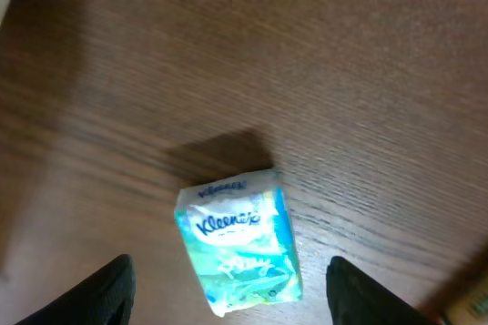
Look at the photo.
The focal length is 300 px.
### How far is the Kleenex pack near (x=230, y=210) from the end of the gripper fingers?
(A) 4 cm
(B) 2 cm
A

